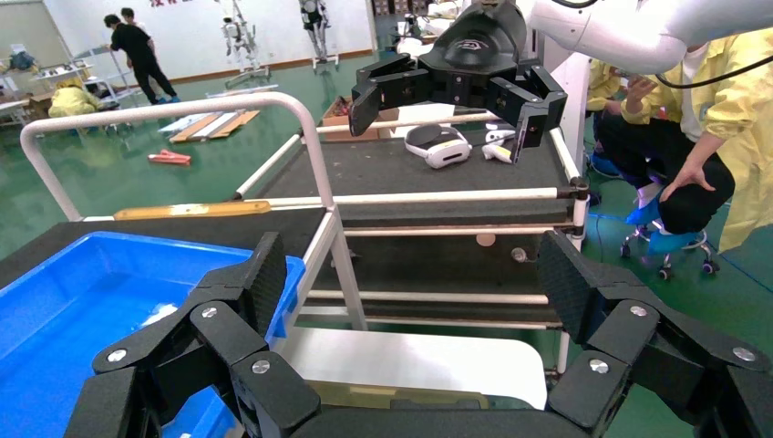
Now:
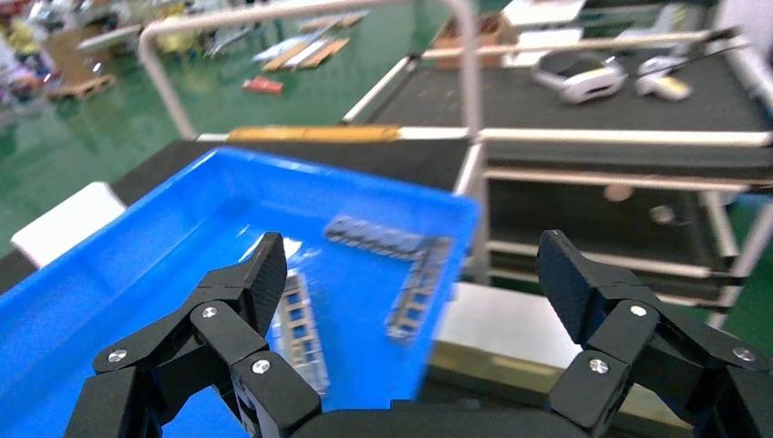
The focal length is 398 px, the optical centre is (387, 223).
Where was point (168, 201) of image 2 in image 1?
[42, 281]
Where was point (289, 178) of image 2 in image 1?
[163, 253]
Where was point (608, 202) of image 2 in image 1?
[480, 247]
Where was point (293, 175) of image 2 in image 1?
[167, 250]
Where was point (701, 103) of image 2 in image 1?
[525, 165]
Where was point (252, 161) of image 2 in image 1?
[126, 241]
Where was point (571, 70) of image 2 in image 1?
[433, 141]
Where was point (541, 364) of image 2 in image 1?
[387, 387]
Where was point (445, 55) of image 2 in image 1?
[332, 130]
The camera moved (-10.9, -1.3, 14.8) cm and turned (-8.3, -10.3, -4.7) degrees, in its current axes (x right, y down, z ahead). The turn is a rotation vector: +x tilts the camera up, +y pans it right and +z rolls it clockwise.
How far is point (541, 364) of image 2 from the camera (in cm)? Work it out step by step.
Match in image 1: (387, 387)
Lens distortion: small
Without the rotation = (387, 387) rotated by (8.3, 10.3, 4.7) degrees = (447, 327)
Parallax in x = 447 - 541 = -94 px
Pixels from centre = 447 - 387 = 60 px
Depth = (focal length × move right - pixels from centre × move ahead) / parallax = (398 × (-10.9) - 60 × 14.8) / (-94) = (-4338.2 - 888) / (-94) = -5226.2 / (-94) = 55.6 cm
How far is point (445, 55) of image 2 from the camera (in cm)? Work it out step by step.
Match in image 1: (332, 130)
Lens distortion: small
Without the rotation = (332, 130) rotated by (8.3, 10.3, 4.7) degrees = (414, 66)
Parallax in x = 414 - 445 = -31 px
Pixels from centre = 414 - 387 = 27 px
Depth = (focal length × move right - pixels from centre × move ahead) / parallax = (398 × (-10.9) - 27 × 14.8) / (-31) = (-4338.2 - 399.6) / (-31) = -4737.8 / (-31) = 152.8 cm
